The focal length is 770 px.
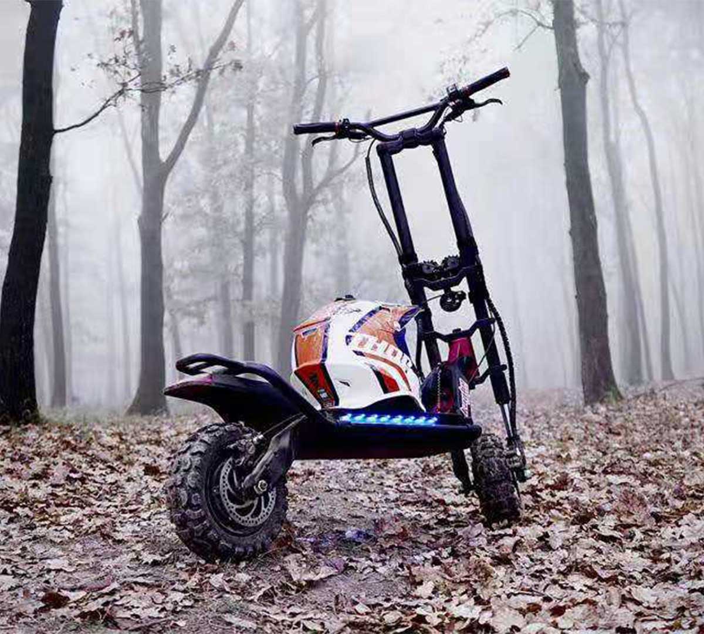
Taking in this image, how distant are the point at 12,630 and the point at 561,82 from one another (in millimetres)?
12988

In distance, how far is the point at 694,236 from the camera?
41.4 metres

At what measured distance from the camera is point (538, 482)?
6.77 metres

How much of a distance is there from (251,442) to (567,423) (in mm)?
8074

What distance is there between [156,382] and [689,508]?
36.2 ft

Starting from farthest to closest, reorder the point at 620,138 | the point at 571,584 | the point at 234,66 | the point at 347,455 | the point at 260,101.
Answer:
the point at 620,138
the point at 260,101
the point at 234,66
the point at 347,455
the point at 571,584

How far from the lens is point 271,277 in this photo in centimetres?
3288

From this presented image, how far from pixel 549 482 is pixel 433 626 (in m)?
3.56

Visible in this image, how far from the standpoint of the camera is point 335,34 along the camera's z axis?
80.3 ft

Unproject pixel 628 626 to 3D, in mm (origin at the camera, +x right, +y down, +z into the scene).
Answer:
(1160, 1295, 3242)

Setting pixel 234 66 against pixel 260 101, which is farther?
pixel 260 101

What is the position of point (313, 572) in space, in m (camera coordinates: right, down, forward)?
(-0.21, 1.38, 4.17)

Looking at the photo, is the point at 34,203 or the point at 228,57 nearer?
the point at 34,203

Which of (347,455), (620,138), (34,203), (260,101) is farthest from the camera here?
(620,138)

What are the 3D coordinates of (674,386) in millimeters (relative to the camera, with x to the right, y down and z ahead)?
(7244, 1559, 17344)

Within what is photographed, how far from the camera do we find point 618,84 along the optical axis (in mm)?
32875

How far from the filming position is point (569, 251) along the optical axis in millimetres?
45000

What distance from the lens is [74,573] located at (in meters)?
4.08

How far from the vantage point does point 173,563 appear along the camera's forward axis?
13.8 ft

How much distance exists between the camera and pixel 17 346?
870cm

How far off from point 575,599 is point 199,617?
1.75 m

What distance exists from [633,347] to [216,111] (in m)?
16.1

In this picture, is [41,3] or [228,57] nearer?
[41,3]
